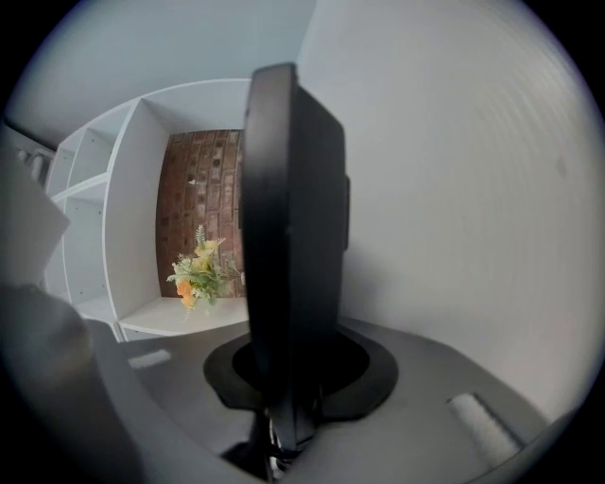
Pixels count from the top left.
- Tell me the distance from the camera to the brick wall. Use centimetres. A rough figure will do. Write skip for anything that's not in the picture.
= 51
